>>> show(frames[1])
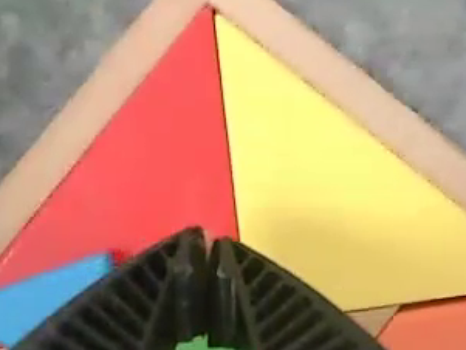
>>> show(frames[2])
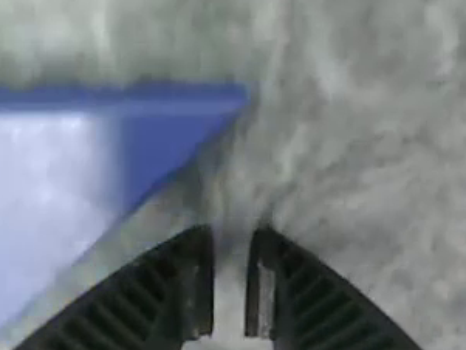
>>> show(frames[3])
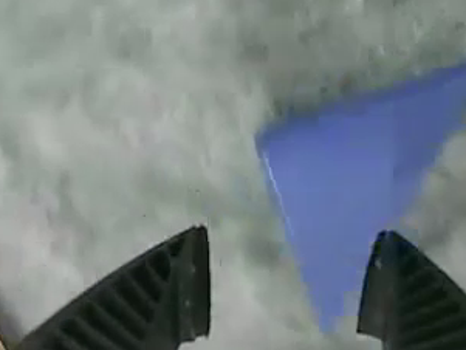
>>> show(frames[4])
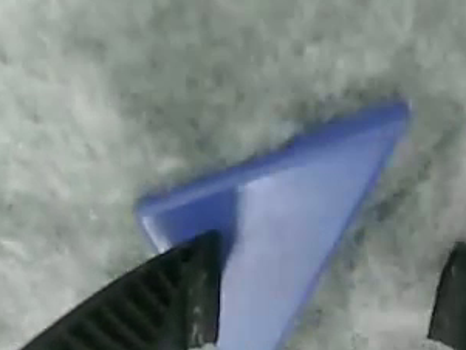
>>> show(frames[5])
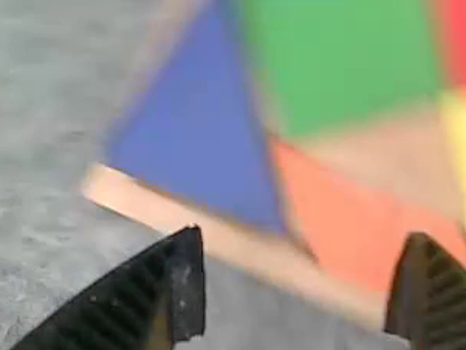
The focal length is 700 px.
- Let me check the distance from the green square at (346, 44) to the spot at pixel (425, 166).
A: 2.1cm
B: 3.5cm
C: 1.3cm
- B
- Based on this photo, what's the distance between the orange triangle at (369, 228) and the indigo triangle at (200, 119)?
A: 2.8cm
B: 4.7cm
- B
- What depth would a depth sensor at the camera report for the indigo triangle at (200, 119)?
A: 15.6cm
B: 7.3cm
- A
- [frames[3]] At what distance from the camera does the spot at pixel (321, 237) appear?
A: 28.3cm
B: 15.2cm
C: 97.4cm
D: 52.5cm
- B
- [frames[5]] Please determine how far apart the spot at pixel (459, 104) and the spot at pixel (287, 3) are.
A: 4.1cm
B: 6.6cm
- A
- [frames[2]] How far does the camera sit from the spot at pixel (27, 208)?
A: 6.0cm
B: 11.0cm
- B
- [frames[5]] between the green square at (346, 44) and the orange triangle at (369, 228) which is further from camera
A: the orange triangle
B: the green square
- A
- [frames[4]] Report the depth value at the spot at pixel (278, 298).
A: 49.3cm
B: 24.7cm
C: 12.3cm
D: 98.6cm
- C
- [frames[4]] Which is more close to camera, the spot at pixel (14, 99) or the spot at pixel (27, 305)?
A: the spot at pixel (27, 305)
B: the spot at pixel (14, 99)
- B
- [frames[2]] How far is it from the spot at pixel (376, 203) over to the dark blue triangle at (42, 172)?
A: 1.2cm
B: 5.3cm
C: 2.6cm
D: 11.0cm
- B
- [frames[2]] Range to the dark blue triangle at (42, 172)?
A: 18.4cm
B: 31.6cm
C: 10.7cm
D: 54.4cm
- C
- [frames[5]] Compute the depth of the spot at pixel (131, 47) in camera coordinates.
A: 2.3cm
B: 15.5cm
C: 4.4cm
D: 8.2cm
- B
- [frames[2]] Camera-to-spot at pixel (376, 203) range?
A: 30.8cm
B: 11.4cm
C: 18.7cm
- B
